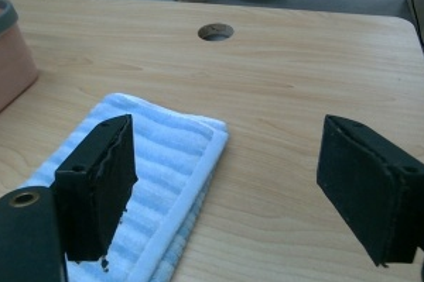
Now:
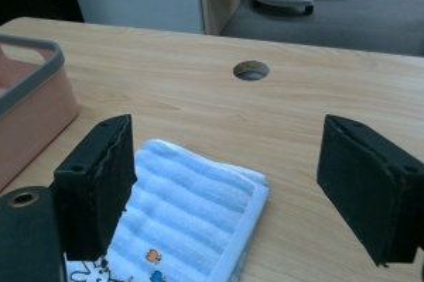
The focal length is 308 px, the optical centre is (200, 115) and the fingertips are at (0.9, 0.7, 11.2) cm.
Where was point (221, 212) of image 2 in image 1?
[180, 157]
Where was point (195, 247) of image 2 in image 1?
[153, 189]
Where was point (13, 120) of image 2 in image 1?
out of view
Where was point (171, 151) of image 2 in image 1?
[131, 103]
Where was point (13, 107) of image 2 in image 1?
out of view
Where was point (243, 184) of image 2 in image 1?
[202, 129]
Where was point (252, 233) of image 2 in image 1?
[210, 174]
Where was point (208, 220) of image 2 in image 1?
[167, 165]
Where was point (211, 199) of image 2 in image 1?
[170, 146]
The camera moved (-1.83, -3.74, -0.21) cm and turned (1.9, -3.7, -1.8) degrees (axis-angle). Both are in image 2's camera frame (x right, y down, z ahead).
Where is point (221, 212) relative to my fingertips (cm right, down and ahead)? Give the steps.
Match in image 1: (180, 157)
Lens distortion: small
With the camera's turn undone = (180, 157) rotated by (-1.9, 3.7, 1.8) degrees = (198, 167)
Disparity in y = 167 − 212 = -45 px
Pixels from centre = 167 − 115 = 52 px
Depth = (focal length × move down − pixels from centre × move ahead) / disparity = (308 × (-3.74) − 52 × (-0.21)) / (-45) = (-1151.92 − (-10.92)) / (-45) = -1141 / (-45) = 25.4 cm
Right of the camera = (x − centre x) × depth / focal length = (221 − 200) × 25.4 / 308 = 1.7 cm
Down from the camera = (y − centre y) × depth / focal length = (212 − 115) × 25.4 / 308 = 8.0 cm
Offset = (right, down, depth) − fingertips = (1.7, 8.0, 25.4) − (0.9, 0.7, 11.2) = (0.8, 7.3, 14.2) cm
Between the fingers? no
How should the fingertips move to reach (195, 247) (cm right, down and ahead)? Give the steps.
Match in image 1: (153, 189)
Lens distortion: small
With the camera's turn undone = (153, 189) rotated by (-1.9, 3.7, 1.8) degrees = (170, 198)
Disparity in y = 198 − 247 = -49 px
Pixels from centre = 198 − 115 = 83 px
Depth = (focal length × move down − pixels from centre × move ahead) / disparity = (308 × (-3.74) − 83 × (-0.21)) / (-49) = (-1151.92 − (-17.43)) / (-49) = -1134.49 / (-49) = 23.2 cm
Right of the camera = (x − centre x) × depth / focal length = (195 − 200) × 23.2 / 308 = -0.4 cm
Down from the camera = (y − centre y) × depth / focal length = (247 − 115) × 23.2 / 308 = 9.9 cm
Offset = (right, down, depth) − fingertips = (-0.4, 9.9, 23.2) − (0.9, 0.7, 11.2) = (-1.3, 9.2, 12.0) cm
Between the fingers? no
